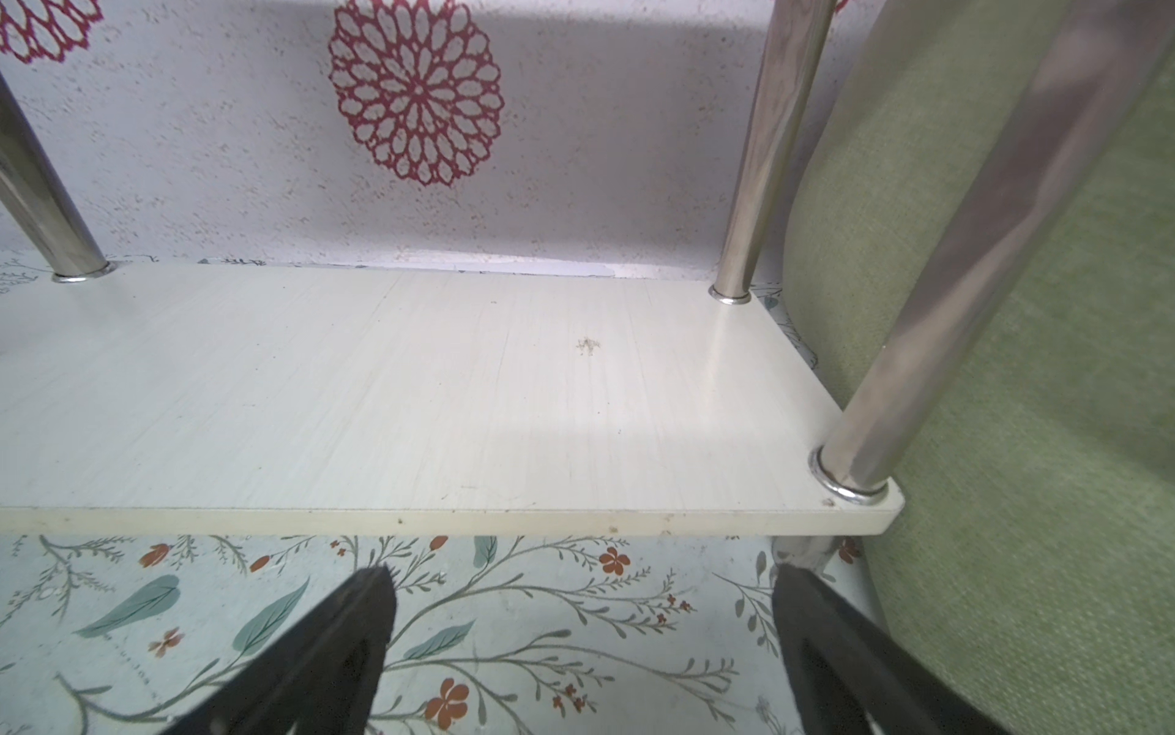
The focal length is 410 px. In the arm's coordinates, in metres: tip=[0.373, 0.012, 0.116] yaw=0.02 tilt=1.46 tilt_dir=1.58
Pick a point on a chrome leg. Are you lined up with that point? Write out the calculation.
Chrome leg: pixel (940, 312)
Where the gripper would land, going straight down: (580, 679)
Gap right in the image ≈ 0.109 m
Gap up in the image ≈ 0.063 m
Image right, in the arm's axes = (cos(yaw), sin(yaw)) = (cos(0.02), sin(0.02)) = (1.000, 0.020)
Image up, in the arm's axes = (-sin(yaw), cos(yaw)) = (-0.020, 1.000)
Move = gap right · image right + gap up · image up = 0.109 · (1.000, 0.020) + 0.063 · (-0.020, 1.000) = (0.108, 0.065) m
Target = tip + move = (0.373, 0.012) + (0.108, 0.065) = (0.481, 0.077) m
Distance to move = √(0.108² + 0.065²) = 0.126 m
Lined up (within 0.02 m)? 0.126 ≥ 0.02, so no
